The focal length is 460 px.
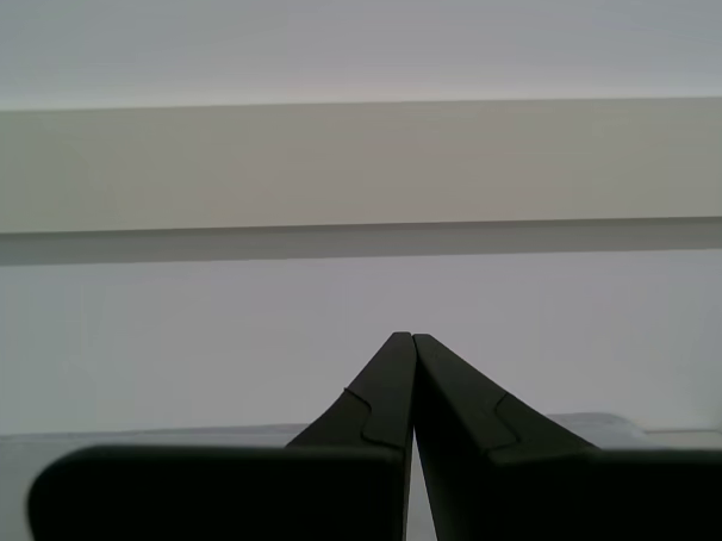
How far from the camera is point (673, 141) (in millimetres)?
433

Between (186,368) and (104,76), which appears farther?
(186,368)

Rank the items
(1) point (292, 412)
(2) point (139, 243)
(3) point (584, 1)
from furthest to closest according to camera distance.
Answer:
(1) point (292, 412)
(2) point (139, 243)
(3) point (584, 1)

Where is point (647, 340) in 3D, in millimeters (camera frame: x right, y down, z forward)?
(346, 84, 548)

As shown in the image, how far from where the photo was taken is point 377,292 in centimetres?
53.3

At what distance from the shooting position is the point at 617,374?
1.849 feet

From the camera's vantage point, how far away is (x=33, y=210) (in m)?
0.472

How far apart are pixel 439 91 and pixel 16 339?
0.561 metres

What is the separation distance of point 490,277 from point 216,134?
0.326 metres

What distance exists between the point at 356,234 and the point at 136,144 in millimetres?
235

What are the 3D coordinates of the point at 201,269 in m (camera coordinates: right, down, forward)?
(-0.179, 0.000, 0.526)

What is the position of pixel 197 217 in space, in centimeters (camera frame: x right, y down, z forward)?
(-16.5, -5.3, 47.0)

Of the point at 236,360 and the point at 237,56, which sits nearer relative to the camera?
the point at 237,56

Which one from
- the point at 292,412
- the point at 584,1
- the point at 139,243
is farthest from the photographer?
the point at 292,412

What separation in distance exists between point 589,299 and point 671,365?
14.6cm

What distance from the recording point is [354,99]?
0.436 m

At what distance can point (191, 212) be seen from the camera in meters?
0.468

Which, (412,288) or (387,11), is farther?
(412,288)

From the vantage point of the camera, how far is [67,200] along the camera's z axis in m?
0.466

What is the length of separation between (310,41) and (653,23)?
0.316m

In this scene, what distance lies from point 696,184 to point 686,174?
0.015 m

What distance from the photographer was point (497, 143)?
1.430 feet

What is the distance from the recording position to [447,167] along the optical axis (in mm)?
445
